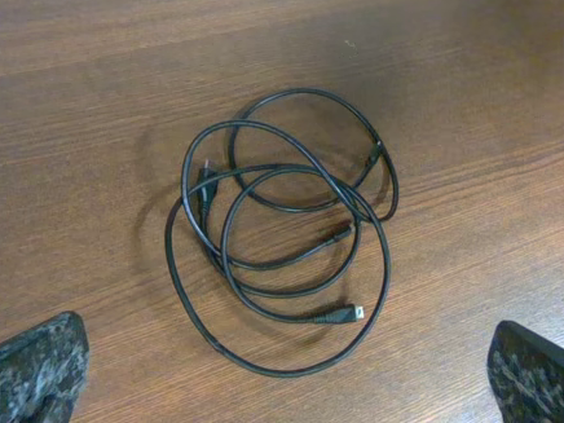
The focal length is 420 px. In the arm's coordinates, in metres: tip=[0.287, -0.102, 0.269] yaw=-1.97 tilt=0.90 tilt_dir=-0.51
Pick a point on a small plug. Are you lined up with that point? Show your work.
Small plug: pixel (349, 313)
Going straight down, the gripper lands at: (250, 373)
Error right in the picture: about 0.087 m
Error up in the picture: about 0.050 m
Picture right, in the arm's axes = (cos(yaw), sin(yaw)) = (cos(-1.97), sin(-1.97)) = (-0.389, -0.921)
Picture up, in the arm's axes = (-sin(yaw), cos(yaw)) = (0.921, -0.389)
Move = error right * picture right + error up * picture up = 0.087 * (-0.389, -0.921) + 0.050 * (0.921, -0.389) = (0.012, -0.100) m
Target = tip + move = (0.287, -0.102) + (0.012, -0.100) = (0.299, -0.202) m
Length of the move = sqrt(0.012^2 + (-0.100)^2) = 0.101 m
Lined up (within 0.02 m)? 0.101 >= 0.02, so no
